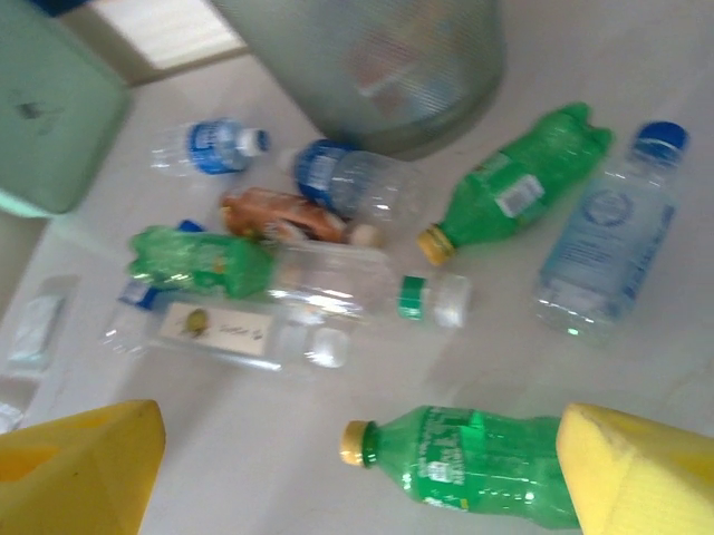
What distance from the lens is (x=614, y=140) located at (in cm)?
36.0

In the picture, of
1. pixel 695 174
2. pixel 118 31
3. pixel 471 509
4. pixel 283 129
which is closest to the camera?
pixel 471 509

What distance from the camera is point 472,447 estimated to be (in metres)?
0.258

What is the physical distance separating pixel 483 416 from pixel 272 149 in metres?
0.398

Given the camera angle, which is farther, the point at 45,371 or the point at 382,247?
the point at 45,371

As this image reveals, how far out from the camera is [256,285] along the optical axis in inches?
16.39

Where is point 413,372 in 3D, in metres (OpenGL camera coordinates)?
(0.047, -0.084, -0.352)

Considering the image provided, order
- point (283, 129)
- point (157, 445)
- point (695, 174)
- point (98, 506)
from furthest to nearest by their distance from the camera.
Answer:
point (283, 129), point (695, 174), point (157, 445), point (98, 506)

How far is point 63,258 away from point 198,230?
11.53 inches

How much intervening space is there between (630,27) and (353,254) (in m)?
0.331

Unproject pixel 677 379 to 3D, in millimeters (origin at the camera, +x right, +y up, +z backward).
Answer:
(207, -72, -278)

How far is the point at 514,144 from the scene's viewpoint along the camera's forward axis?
0.332 metres

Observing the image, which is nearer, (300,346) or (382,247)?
(300,346)

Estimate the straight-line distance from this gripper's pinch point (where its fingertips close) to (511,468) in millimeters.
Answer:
194

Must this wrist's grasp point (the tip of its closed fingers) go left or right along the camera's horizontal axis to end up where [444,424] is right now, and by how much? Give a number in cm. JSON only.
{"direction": "right", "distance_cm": 5.5}

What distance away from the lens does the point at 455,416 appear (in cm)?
27.7

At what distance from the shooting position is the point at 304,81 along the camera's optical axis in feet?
1.189

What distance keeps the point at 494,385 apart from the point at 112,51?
32.12 inches

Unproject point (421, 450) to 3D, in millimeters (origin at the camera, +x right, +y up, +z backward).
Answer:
(41, -112, -267)

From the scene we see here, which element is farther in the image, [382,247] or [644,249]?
[382,247]

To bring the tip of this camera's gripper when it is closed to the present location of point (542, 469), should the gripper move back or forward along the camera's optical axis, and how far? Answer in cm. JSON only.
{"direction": "forward", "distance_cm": 14.7}

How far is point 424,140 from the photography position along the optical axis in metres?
0.413

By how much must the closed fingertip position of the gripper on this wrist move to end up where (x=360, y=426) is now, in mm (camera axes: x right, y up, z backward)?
(3, -79, -216)

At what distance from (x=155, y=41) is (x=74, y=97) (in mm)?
159

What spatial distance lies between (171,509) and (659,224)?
0.451 metres

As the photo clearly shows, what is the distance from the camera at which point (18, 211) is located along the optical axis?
24.99 inches

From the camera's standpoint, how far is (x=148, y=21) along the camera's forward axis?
67.4 centimetres
